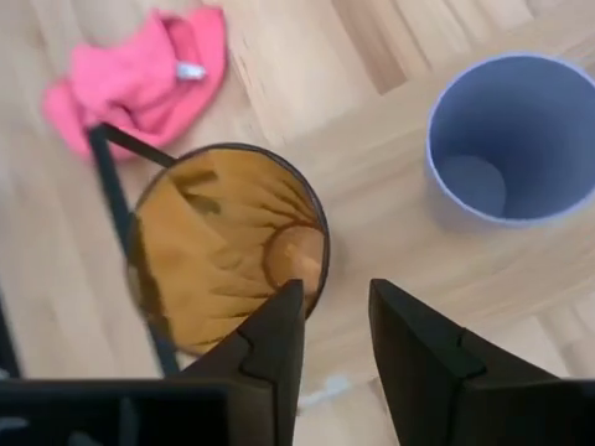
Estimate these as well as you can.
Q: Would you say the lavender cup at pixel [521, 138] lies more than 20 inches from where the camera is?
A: No.
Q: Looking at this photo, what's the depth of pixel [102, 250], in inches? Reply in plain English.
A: From the viewpoint of this photo, pixel [102, 250] is 16.0 inches away.
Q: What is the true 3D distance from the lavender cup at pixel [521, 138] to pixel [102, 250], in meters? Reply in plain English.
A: Taking depth into account, the lavender cup at pixel [521, 138] and pixel [102, 250] are 0.380 meters apart.
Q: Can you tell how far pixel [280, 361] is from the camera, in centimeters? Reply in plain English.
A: Pixel [280, 361] lies at roughly 6.4 centimeters from the camera.
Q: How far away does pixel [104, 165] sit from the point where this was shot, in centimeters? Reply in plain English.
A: Looking through the camera, pixel [104, 165] is about 20.7 centimeters away.
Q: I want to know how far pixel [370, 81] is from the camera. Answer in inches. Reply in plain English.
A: Pixel [370, 81] appears at a camera distance of 14.5 inches.
